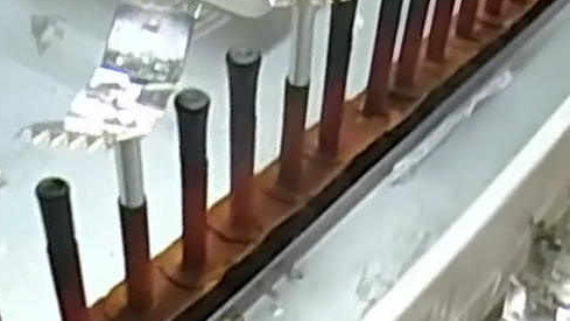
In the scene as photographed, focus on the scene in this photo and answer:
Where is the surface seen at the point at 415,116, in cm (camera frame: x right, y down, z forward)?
(10.7, -3.6, 73.5)

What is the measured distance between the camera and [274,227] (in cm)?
62.5

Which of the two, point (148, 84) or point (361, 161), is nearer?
point (148, 84)

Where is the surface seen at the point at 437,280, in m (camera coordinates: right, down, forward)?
(0.088, 0.069, 0.515)

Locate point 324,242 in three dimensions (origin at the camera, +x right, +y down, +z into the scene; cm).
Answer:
(2.8, 5.9, 64.2)

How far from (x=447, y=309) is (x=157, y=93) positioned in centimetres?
22.5

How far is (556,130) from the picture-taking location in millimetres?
603

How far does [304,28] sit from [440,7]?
0.698ft

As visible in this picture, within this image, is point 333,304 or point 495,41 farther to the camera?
point 495,41

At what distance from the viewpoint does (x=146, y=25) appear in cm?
47.8

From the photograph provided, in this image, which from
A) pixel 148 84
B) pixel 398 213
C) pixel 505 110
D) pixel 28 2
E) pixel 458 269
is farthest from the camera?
pixel 28 2

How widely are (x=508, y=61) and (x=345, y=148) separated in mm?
207

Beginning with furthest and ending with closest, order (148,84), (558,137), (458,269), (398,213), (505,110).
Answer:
(505,110), (398,213), (558,137), (458,269), (148,84)

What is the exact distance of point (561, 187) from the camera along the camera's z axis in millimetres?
693

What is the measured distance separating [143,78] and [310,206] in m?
0.210

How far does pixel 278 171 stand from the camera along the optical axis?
642mm

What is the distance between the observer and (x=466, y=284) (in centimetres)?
55.9

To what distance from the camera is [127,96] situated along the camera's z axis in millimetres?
465

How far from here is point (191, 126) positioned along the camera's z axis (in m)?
0.508

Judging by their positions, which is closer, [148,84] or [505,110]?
[148,84]

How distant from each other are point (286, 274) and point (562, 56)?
35.0cm

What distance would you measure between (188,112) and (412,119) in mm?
282

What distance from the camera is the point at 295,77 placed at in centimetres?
58.7
